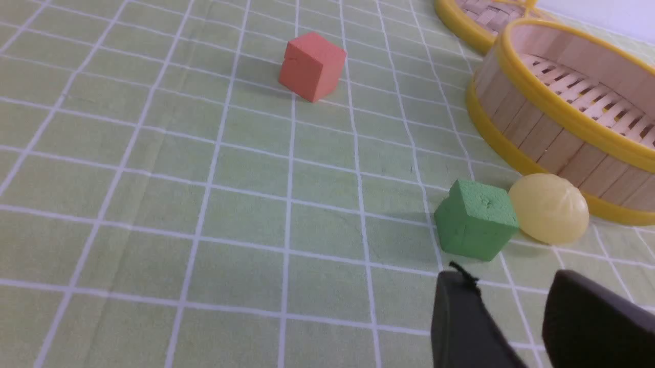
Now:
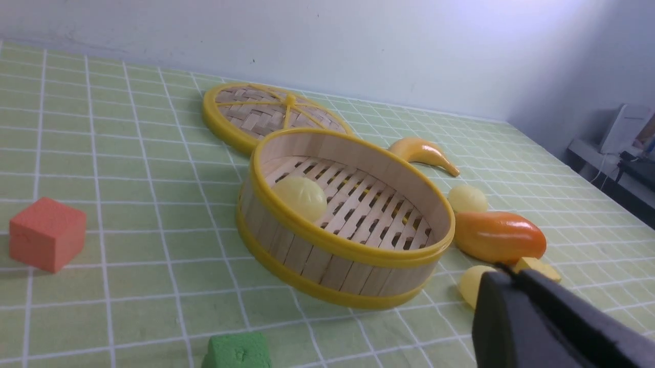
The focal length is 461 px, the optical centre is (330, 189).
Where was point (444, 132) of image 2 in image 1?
out of view
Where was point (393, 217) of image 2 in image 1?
[641, 137]
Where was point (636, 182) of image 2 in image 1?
out of view
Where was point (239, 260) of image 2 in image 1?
[469, 137]
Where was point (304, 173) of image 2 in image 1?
[542, 72]
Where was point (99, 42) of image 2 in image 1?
out of view
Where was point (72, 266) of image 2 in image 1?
[326, 101]
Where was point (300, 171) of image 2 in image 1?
[538, 70]
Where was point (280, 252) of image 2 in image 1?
[518, 134]
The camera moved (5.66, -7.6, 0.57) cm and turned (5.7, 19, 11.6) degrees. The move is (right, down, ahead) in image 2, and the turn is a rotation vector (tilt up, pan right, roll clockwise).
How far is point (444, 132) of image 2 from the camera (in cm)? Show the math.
Match in image 1: out of view, so can't triangulate
Estimated depth ≈ 93.1 cm
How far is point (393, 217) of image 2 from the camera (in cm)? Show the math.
Match in image 1: (641, 137)
Lens distortion: small
Corrected for the turn = (641, 137) rotated by (-5.7, -19, -11.6) degrees = (443, 149)
Shift in y = 149 - 217 = -68 px
Pixels from centre = 149 - 189 = -40 px
Depth = (focal length × move down - pixels from centre × move ahead) / shift = (461 × (-7.6) - (-40) × 0.57) / (-68) = (-3503.6 - (-22.8)) / (-68) = -3480.8 / (-68) = 51.2 cm
